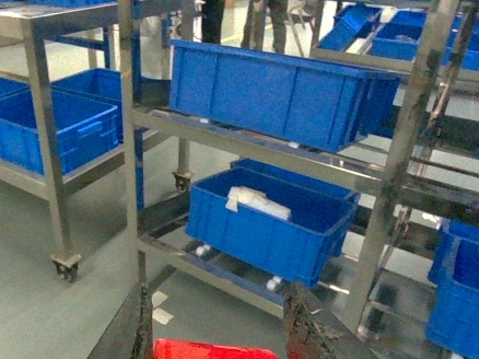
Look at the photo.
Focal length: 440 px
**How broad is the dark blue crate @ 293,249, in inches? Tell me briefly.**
The span of the dark blue crate @ 293,249 from edge to edge is 17.6 in.

